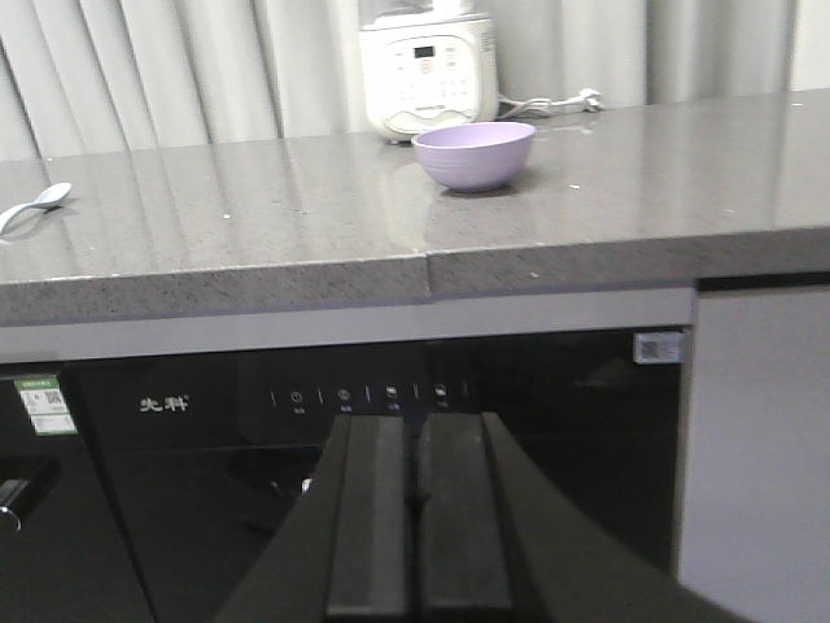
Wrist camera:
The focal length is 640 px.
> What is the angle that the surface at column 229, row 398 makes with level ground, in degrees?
89 deg.
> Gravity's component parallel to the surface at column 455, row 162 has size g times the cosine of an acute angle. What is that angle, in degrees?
18 deg.
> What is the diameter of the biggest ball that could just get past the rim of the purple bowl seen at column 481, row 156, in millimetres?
123 millimeters.
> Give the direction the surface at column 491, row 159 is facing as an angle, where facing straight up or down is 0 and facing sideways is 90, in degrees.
73 deg.
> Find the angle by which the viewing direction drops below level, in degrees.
26 deg.
